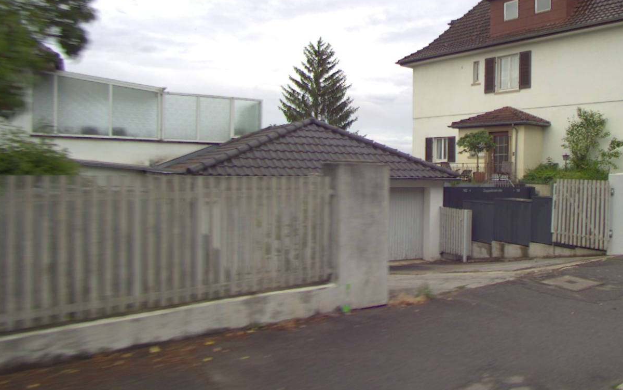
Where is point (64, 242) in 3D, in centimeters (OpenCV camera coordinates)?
(-171, 31, 381)

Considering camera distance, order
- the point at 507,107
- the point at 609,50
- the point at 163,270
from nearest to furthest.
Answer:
the point at 163,270 → the point at 609,50 → the point at 507,107

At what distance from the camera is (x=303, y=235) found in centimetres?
493

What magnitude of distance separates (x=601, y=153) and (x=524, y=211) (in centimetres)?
979

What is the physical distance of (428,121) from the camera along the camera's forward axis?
26.6 meters

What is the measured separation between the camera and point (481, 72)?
77.6 feet

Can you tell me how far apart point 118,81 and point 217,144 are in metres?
3.54

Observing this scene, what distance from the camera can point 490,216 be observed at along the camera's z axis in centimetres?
1293

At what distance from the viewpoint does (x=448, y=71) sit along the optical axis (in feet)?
83.1

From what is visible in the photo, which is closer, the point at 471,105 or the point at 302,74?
the point at 471,105

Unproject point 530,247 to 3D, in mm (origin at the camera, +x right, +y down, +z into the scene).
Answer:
(5108, 1181, 11587)

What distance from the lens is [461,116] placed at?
24797mm

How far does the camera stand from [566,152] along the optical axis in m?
20.4

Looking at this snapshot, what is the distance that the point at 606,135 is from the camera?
18.9m

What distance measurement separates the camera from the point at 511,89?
73.4ft

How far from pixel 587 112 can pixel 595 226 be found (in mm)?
12819

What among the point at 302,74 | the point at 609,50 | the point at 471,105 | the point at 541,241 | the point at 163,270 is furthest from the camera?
the point at 302,74

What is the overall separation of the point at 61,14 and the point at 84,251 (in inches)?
69.8

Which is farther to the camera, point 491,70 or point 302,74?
point 302,74

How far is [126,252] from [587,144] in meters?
19.6

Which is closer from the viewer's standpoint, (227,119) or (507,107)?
(227,119)

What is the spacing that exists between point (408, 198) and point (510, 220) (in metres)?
2.94

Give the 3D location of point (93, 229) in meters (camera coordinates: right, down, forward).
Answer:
(-1.67, 0.25, 4.18)
